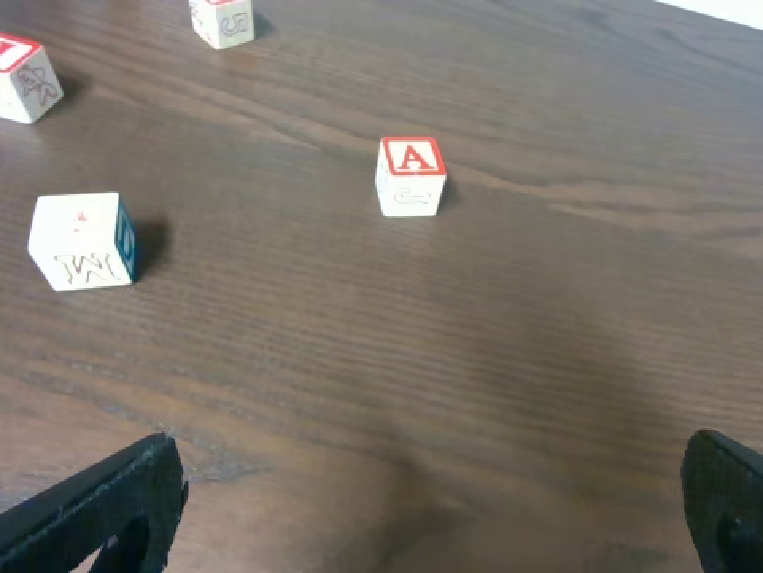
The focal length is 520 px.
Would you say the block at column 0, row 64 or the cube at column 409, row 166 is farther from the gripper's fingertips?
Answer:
block
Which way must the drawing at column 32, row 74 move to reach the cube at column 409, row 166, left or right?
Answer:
right
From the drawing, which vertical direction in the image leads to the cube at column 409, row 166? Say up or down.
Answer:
down
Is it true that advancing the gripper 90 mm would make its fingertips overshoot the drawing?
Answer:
No
